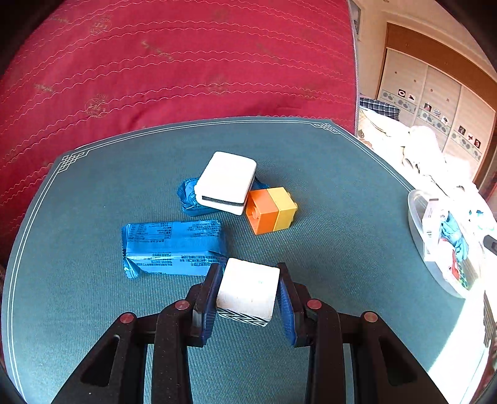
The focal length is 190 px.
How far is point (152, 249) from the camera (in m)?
0.139
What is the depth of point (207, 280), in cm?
10.1
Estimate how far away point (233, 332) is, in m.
0.125
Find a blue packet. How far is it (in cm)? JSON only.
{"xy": [161, 247], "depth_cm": 14.1}
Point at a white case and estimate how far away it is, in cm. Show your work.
Location: (226, 178)
Edge pixels: (201, 174), (250, 188)
Size in pixels = √((250 − 201)² + (188 − 174)²) = 51 px
True size ≈ 4.5 cm
Distance from the camera = focal length × true size ÷ size in pixels = 190 × 4.5 ÷ 51 = 16.8 cm
